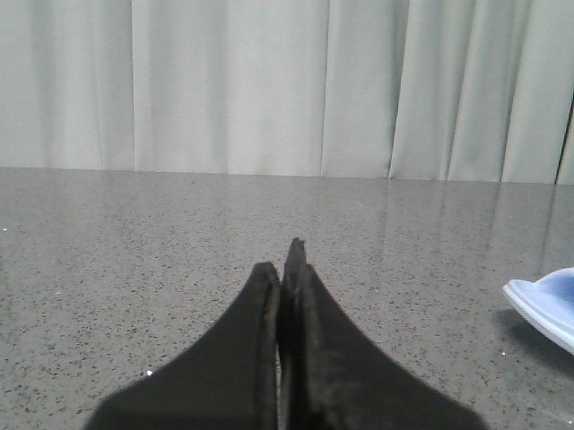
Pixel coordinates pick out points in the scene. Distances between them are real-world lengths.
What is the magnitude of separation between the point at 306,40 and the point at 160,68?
23.5 centimetres

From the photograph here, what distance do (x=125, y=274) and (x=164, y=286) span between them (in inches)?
1.74

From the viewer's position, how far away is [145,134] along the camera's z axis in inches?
28.91

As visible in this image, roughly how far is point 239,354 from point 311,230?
17.09 inches

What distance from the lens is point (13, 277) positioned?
1.219 ft

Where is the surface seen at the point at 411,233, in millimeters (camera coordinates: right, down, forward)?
(142, 44, 508)

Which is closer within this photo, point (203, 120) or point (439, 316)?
point (439, 316)

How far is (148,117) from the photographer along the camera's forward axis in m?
0.726

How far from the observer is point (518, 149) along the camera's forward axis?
2.485 feet

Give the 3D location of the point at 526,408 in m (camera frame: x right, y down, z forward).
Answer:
(0.131, 0.118, 0.244)

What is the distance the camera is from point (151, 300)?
0.342 metres

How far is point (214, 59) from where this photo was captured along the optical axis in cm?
70.4

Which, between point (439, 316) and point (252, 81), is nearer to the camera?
point (439, 316)

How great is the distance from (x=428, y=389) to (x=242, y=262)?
359mm

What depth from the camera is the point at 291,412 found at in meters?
0.085

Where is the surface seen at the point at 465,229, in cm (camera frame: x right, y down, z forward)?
(21.0, 4.1, 52.4)

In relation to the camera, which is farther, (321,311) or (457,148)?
(457,148)

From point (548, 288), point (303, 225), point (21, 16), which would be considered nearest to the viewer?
point (548, 288)

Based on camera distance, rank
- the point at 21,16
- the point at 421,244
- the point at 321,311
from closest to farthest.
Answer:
the point at 321,311 → the point at 421,244 → the point at 21,16

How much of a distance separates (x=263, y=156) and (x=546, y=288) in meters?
0.502

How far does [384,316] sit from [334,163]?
450 millimetres

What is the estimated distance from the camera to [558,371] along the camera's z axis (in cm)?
27.6

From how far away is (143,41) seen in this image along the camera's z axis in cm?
69.1
